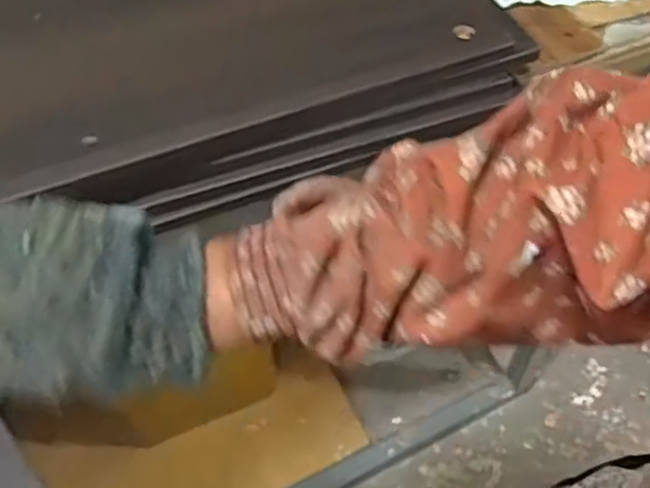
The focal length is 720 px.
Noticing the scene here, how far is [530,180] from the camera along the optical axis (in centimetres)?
27.2

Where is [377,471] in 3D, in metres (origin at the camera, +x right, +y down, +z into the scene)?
(0.096, 0.383, 1.263)

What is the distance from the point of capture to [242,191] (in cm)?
48.5

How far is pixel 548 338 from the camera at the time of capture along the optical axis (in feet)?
1.127

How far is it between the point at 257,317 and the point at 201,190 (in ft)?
0.540

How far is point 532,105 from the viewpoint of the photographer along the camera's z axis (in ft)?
1.026

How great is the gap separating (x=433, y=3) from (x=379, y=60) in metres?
0.074

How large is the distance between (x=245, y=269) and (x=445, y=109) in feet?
0.802

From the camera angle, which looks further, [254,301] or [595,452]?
[595,452]

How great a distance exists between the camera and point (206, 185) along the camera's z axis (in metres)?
0.474

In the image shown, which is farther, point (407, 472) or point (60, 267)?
point (407, 472)

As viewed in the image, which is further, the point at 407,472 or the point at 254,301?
the point at 407,472

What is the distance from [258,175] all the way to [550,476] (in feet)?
3.287

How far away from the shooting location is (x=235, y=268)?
1.094ft

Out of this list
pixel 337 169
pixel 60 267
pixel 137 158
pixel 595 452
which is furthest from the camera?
pixel 595 452

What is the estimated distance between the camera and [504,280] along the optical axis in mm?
292

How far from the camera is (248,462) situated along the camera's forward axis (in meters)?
1.271

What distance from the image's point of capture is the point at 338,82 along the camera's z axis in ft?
1.603

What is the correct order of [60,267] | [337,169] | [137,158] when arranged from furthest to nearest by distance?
[337,169] > [137,158] > [60,267]

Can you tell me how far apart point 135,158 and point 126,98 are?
0.044 metres

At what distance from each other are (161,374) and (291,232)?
0.082m

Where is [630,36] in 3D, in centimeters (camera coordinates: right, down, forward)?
(28.0, -19.0, 61.8)

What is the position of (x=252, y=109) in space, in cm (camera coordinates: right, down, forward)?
(-4.3, -8.6, 46.8)
